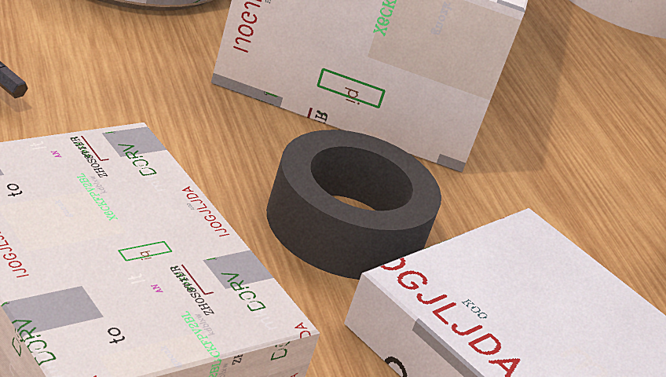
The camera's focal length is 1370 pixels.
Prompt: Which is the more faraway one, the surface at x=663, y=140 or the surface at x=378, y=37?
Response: The surface at x=663, y=140.

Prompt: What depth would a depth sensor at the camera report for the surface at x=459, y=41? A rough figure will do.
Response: 440 millimeters.

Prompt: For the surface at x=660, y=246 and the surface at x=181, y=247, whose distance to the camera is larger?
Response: The surface at x=660, y=246.

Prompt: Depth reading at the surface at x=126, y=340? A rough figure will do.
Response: 314 millimeters.

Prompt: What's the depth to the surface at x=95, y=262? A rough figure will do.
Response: 333 millimeters.

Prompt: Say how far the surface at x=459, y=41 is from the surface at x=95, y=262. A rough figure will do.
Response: 159 millimeters.

